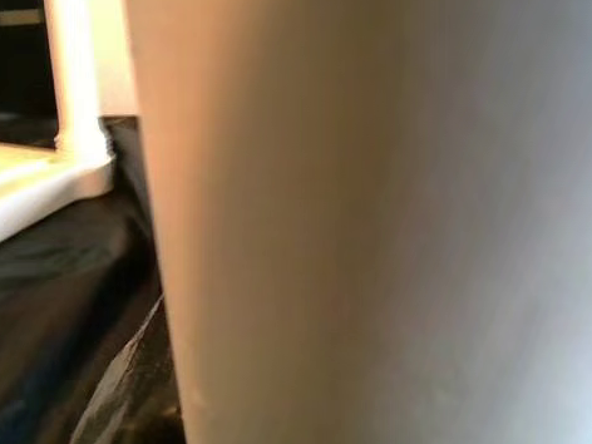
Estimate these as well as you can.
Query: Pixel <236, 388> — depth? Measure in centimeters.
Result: approximately 5.7 cm
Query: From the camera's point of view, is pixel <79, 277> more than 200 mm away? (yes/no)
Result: yes
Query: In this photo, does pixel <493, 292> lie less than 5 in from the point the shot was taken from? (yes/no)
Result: yes
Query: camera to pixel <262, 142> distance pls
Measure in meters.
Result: approximately 0.046 m
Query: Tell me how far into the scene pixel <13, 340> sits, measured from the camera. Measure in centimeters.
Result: approximately 28.2 cm
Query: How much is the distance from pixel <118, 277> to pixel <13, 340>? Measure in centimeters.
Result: approximately 8.7 cm
